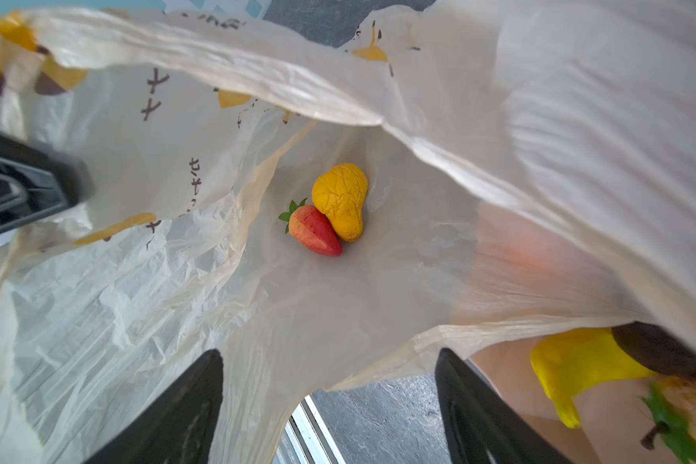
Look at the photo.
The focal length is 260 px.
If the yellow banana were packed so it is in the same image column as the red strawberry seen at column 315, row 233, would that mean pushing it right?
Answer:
no
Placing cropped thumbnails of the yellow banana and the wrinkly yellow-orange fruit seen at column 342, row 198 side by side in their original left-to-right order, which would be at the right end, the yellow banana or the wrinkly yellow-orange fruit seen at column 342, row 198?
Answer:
the yellow banana
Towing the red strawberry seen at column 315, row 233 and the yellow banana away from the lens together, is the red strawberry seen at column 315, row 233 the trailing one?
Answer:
no
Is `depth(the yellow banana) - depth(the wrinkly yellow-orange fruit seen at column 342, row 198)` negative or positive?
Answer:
negative
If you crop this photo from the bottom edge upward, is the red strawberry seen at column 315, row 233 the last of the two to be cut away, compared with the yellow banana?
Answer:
yes
